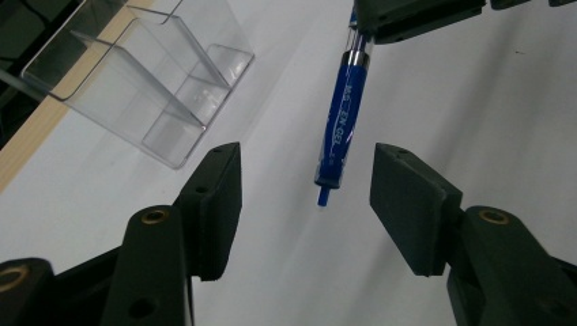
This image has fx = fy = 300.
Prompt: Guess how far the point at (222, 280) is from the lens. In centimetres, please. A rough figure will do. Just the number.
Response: 20

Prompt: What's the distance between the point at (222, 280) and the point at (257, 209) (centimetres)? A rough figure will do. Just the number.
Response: 5

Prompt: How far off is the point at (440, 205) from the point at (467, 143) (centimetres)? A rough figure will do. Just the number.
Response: 14

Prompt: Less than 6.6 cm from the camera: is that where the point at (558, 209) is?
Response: no

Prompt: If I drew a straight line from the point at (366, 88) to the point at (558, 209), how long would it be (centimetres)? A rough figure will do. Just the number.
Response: 14

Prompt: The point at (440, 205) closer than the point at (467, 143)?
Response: yes

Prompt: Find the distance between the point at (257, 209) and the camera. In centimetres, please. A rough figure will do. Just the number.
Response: 21

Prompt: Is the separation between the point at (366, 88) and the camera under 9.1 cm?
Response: no

